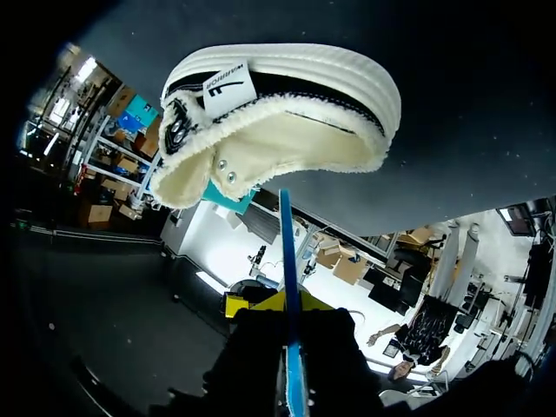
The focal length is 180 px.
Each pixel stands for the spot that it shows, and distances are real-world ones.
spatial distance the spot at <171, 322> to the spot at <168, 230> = 208.4 cm
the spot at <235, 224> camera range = 342.8 cm
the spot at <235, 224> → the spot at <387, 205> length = 340.0 cm
